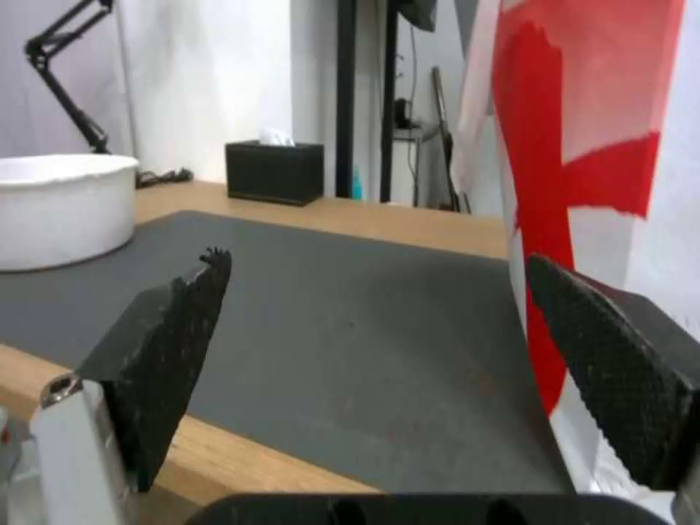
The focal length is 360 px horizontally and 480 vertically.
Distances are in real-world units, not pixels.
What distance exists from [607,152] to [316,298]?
30.9 centimetres

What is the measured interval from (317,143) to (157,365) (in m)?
0.994

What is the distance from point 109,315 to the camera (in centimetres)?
38.1

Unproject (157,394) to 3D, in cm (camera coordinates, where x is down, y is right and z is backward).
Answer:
(2.3, -4.4, -8.0)

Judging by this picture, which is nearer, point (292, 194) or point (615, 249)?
point (615, 249)

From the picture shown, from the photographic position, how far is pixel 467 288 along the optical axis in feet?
1.527

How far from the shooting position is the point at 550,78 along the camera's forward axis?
22.2cm

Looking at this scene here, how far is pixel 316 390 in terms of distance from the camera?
0.296 meters

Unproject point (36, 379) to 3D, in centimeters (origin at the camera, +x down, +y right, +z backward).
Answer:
(7.5, -26.8, -29.7)

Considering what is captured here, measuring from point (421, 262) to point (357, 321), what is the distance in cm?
18.3

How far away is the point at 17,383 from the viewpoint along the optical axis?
297 mm

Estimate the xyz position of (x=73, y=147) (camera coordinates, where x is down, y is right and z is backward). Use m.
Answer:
(-0.267, -0.873, -1.100)

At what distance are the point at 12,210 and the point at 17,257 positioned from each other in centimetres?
5.1

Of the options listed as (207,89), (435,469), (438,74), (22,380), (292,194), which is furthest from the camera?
(438,74)

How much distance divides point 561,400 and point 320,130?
3.020 ft

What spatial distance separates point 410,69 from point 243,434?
9.720ft

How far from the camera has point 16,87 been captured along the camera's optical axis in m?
1.098

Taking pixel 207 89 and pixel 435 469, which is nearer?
pixel 435 469

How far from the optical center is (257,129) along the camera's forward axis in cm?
93.0

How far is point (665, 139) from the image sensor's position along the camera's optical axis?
174 millimetres

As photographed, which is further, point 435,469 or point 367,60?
point 367,60

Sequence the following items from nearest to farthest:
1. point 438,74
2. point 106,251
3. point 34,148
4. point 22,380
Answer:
point 22,380 < point 106,251 < point 34,148 < point 438,74

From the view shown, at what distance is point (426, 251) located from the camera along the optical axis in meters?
0.577
